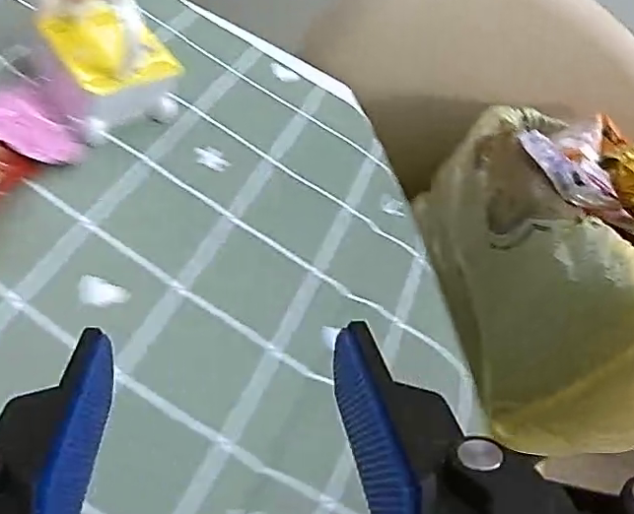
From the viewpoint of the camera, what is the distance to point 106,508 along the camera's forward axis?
0.620 feet

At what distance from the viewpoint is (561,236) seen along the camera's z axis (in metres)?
0.321

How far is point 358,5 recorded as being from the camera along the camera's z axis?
38.3cm

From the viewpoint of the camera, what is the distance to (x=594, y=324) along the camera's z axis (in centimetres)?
31.3

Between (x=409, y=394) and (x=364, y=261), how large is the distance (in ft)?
0.690

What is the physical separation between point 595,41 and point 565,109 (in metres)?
0.063

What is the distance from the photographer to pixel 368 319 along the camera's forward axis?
0.289 metres

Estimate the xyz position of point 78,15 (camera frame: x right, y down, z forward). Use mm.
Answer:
(-117, -121, 268)

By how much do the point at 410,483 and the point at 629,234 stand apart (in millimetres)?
318

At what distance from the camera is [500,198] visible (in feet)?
1.173

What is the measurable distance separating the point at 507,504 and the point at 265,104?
0.301 meters

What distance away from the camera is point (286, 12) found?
1046mm

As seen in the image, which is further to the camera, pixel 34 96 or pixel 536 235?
pixel 536 235

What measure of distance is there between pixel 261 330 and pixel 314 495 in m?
0.075

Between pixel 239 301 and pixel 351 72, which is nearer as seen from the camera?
pixel 239 301

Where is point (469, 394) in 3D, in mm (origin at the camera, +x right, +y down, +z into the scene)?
(78, 70, 295)

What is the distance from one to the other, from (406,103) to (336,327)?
0.210 metres

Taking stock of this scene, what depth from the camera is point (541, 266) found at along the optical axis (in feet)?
1.070

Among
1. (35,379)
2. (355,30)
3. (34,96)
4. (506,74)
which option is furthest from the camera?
(506,74)

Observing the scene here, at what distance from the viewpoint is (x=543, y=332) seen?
0.333 metres

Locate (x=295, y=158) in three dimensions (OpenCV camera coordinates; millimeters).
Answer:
(-12, -54, 329)

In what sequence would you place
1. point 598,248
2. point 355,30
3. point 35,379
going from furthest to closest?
point 355,30
point 598,248
point 35,379

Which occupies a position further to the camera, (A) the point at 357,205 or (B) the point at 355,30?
(B) the point at 355,30
